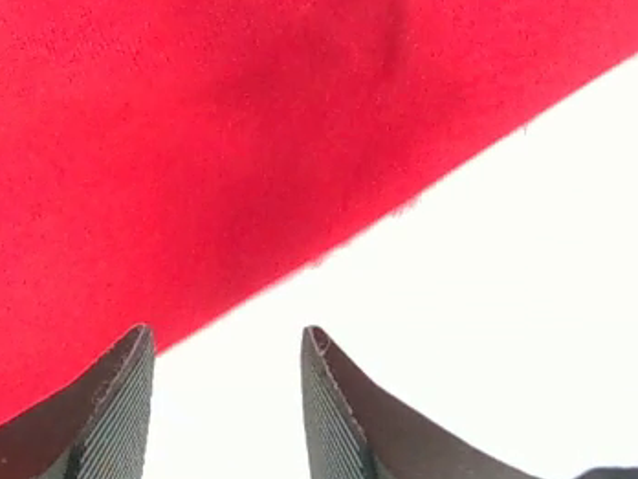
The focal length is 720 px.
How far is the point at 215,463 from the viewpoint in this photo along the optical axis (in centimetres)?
22.1

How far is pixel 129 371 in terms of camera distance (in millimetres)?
113

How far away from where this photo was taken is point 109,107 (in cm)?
19.7

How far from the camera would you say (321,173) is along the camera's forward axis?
19.6 cm

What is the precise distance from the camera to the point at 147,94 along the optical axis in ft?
0.644

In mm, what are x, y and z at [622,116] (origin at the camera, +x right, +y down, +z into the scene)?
(77, -32, 195)

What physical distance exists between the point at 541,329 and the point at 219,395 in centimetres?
9.5

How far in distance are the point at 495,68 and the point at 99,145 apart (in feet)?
0.354

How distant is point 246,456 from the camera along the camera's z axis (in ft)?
0.723

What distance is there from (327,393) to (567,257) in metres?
0.118

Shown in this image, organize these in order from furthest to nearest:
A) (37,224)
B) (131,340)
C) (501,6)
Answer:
(37,224) > (501,6) > (131,340)

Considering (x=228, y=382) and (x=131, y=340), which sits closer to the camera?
(x=131, y=340)

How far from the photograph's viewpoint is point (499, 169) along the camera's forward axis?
19.8 cm

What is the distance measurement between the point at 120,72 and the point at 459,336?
0.397 ft

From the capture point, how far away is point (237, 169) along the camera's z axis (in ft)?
0.653

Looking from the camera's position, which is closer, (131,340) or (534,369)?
(131,340)

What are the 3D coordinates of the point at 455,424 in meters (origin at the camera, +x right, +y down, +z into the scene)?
(0.040, 0.055, 0.219)

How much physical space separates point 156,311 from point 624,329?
13.2 cm

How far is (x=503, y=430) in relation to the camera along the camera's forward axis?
0.720 ft

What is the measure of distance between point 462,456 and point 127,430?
5.2cm

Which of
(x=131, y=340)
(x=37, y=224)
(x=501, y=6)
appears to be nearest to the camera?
(x=131, y=340)

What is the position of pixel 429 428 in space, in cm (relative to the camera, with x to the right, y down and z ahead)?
(1.4, 2.5, 9.6)
